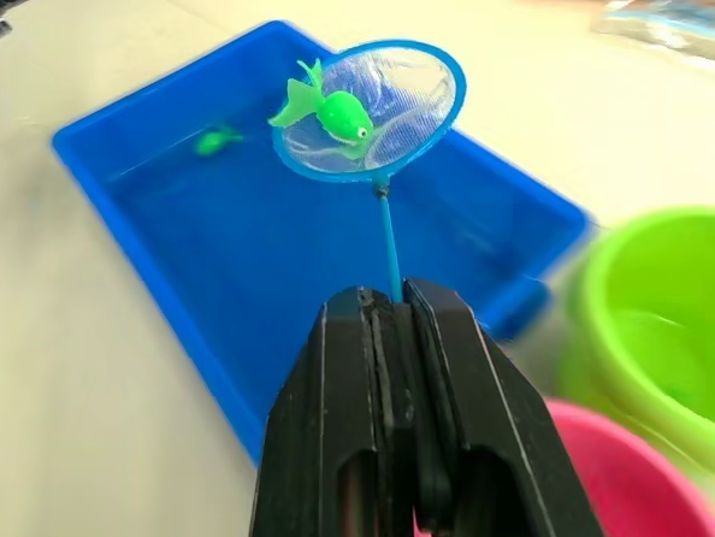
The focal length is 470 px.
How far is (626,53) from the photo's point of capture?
0.39 meters

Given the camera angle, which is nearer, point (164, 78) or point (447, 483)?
point (447, 483)

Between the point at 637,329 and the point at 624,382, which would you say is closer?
the point at 624,382

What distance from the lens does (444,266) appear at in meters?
0.27

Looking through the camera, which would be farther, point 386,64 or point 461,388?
point 386,64

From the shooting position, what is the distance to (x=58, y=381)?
27.8 cm

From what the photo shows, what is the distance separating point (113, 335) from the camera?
0.29 meters

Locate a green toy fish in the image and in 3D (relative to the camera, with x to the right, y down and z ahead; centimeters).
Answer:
(331,111), at (-1.1, -6.4, 19.0)

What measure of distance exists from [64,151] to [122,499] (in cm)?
22.7

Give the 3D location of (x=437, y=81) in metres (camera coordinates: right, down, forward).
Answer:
(0.032, -0.075, 0.186)

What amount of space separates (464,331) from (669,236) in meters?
0.19

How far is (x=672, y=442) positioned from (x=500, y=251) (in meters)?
0.13

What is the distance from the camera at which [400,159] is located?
16.8 centimetres

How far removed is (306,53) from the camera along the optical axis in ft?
1.16

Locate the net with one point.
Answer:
(371, 108)

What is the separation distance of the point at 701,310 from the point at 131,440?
295 millimetres

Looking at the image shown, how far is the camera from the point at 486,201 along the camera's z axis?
0.890ft

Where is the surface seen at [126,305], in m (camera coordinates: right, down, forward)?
(-0.147, 0.023, 0.300)

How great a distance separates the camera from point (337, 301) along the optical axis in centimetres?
7.9
